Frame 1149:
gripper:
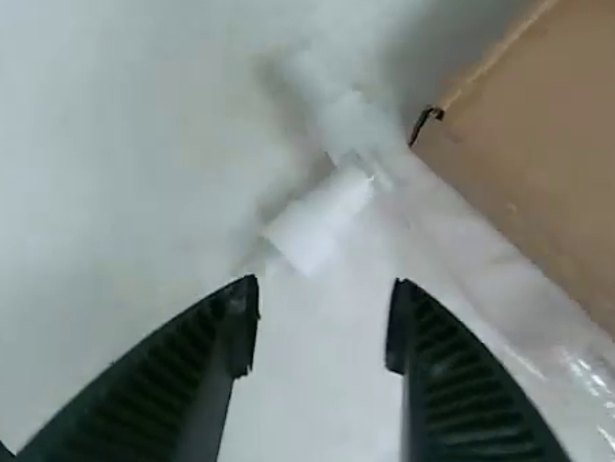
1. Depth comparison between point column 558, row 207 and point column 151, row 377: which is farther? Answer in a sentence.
Point column 558, row 207 is the farther one.
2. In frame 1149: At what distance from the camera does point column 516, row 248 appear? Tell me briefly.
22.5 centimeters, roughly.
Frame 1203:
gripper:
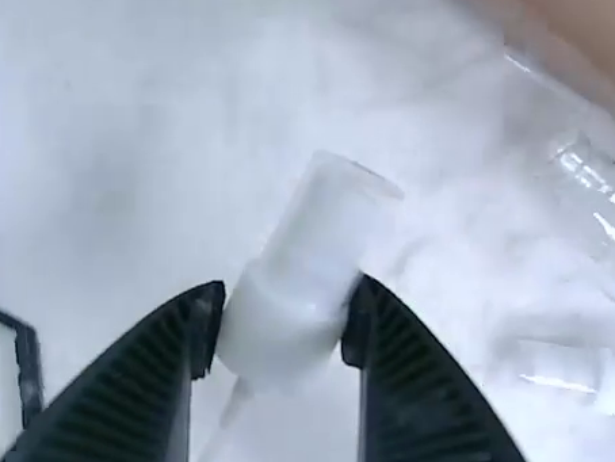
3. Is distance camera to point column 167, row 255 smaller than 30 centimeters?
Yes.
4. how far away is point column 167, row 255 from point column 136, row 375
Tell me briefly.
12.0 centimeters or so.
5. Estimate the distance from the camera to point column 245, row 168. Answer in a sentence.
Point column 245, row 168 sits about 20.8 centimeters away.
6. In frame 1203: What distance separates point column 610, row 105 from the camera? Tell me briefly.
Estimated at 19.4 centimeters.
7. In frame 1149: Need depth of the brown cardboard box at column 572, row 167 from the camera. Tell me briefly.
22.6 centimeters.
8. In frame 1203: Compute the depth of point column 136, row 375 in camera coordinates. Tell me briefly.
Approximately 10.3 centimeters.
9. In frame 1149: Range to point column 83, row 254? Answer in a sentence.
The depth is 23.5 centimeters.
